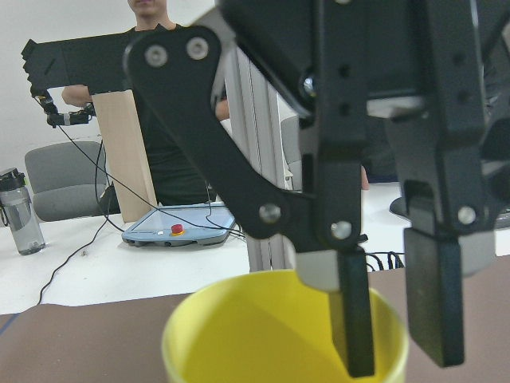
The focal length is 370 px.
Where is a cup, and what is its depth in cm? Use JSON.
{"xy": [264, 335], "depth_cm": 16.2}
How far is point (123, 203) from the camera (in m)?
1.161
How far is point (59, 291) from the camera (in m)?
0.820
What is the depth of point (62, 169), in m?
2.118
